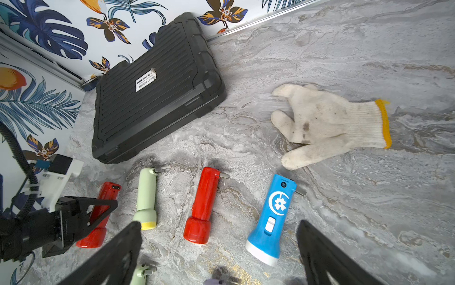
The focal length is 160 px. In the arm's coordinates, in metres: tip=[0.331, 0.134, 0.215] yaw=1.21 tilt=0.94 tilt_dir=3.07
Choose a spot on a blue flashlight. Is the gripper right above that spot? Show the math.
Blue flashlight: at (263, 241)
Going straight down, the gripper lands at: (263, 221)
Gap right in the picture: about -0.002 m
Gap up in the picture: about -0.024 m
Picture right, in the arm's axes = (cos(yaw), sin(yaw)) = (cos(1.21), sin(1.21)) = (0.353, 0.936)
Picture up, in the arm's axes = (-sin(yaw), cos(yaw)) = (-0.936, 0.353)
Move = gap right * picture right + gap up * picture up = -0.002 * (0.353, 0.936) + (-0.024) * (-0.936, 0.353) = (0.022, -0.010) m
Target = tip + move = (0.331, 0.134) + (0.022, -0.010) = (0.353, 0.124) m
Distance to move = sqrt(0.022^2 + (-0.010)^2) = 0.024 m
Lined up (within 0.02 m)? 0.024 >= 0.02, so no
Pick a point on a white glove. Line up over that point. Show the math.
White glove: at (337, 125)
Going straight down, the gripper lands at: (263, 221)
Gap right in the picture: about 0.133 m
Gap up in the picture: about 0.136 m
Picture right, in the arm's axes = (cos(yaw), sin(yaw)) = (cos(1.21), sin(1.21)) = (0.353, 0.936)
Picture up, in the arm's axes = (-sin(yaw), cos(yaw)) = (-0.936, 0.353)
Move = gap right * picture right + gap up * picture up = 0.133 * (0.353, 0.936) + 0.136 * (-0.936, 0.353) = (-0.080, 0.172) m
Target = tip + move = (0.331, 0.134) + (-0.080, 0.172) = (0.251, 0.306) m
Distance to move = sqrt((-0.080)^2 + 0.172^2) = 0.190 m
Lined up already (within 0.02 m)? 0.190 >= 0.02, so no
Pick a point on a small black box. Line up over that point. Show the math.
Small black box: at (155, 93)
Going straight down, the gripper lands at: (263, 221)
Gap right in the picture: about -0.218 m
Gap up in the picture: about 0.254 m
Picture right, in the arm's axes = (cos(yaw), sin(yaw)) = (cos(1.21), sin(1.21)) = (0.353, 0.936)
Picture up, in the arm's axes = (-sin(yaw), cos(yaw)) = (-0.936, 0.353)
Move = gap right * picture right + gap up * picture up = -0.218 * (0.353, 0.936) + 0.254 * (-0.936, 0.353) = (-0.315, -0.114) m
Target = tip + move = (0.331, 0.134) + (-0.315, -0.114) = (0.016, 0.020) m
Distance to move = sqrt((-0.315)^2 + (-0.114)^2) = 0.335 m
Lined up already (within 0.02 m)? 0.335 >= 0.02, so no
